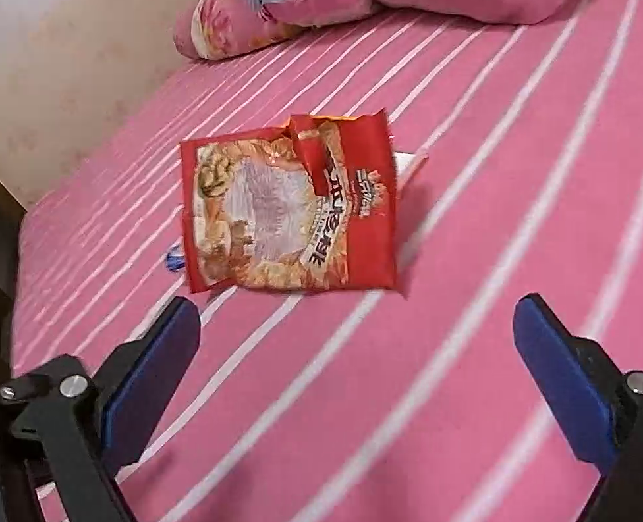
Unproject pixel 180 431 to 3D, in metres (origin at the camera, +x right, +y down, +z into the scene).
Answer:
(-0.105, 0.130, 0.273)

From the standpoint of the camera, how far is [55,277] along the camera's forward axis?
0.601 m

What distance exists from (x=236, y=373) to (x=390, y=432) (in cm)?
12.6

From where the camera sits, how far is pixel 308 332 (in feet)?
0.902

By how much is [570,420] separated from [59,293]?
66.9 cm

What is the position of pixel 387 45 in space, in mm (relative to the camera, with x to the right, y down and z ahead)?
(90, -298, 502)

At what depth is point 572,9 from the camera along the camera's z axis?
1.105 feet

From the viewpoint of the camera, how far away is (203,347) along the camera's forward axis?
31.9 cm

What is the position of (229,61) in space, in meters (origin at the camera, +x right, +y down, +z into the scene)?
(-0.238, -0.485, 0.905)

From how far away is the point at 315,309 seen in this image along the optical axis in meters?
0.283

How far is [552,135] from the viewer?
25.8 centimetres

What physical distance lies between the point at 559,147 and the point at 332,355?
0.706 ft

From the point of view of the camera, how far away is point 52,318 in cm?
50.6

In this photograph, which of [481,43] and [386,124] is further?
[481,43]

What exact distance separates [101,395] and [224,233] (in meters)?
0.260

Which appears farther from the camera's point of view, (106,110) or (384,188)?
(106,110)

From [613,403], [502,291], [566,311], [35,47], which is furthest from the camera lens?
[35,47]

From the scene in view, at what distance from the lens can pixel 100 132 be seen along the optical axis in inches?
57.36

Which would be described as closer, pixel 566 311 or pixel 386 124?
pixel 566 311

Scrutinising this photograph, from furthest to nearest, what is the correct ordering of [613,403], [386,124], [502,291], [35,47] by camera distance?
1. [35,47]
2. [386,124]
3. [502,291]
4. [613,403]

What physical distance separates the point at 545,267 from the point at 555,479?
123 millimetres

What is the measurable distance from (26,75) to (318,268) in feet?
5.343

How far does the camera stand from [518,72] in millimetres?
325
